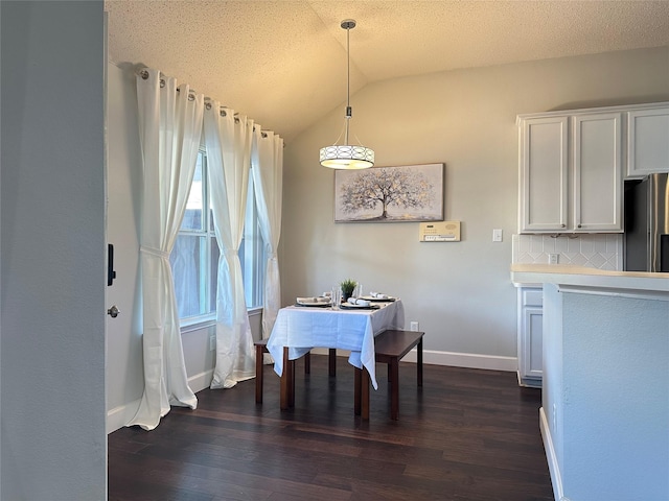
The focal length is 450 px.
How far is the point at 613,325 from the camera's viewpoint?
175 centimetres

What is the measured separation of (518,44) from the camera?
389cm

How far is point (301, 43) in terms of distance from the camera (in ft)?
11.8

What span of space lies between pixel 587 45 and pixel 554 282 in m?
3.15

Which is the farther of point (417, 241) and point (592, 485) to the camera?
point (417, 241)

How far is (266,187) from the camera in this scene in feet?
14.9

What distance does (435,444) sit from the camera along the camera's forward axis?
8.69 ft

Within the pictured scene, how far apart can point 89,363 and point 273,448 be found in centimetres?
204

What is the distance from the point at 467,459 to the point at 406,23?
312 centimetres

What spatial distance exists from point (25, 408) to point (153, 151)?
2.63m

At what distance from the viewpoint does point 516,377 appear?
13.3 ft

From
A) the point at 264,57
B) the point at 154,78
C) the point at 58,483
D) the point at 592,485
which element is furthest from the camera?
the point at 264,57

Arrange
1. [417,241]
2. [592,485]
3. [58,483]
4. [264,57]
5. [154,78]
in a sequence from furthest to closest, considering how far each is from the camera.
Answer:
[417,241] > [264,57] > [154,78] > [592,485] > [58,483]

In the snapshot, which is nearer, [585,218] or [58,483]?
[58,483]

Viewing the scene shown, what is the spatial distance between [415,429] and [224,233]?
2.17m

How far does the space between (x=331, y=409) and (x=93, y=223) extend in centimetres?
275

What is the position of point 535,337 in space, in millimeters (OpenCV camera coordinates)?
(1683, 730, 3770)

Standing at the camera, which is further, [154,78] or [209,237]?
[209,237]

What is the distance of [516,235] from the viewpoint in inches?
166

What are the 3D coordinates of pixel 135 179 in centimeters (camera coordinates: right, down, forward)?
(-134, -48, 302)

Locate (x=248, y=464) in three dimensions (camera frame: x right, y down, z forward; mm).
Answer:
(-456, 1135, 2381)

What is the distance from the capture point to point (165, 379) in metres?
3.18

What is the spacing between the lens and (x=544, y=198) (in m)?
3.90
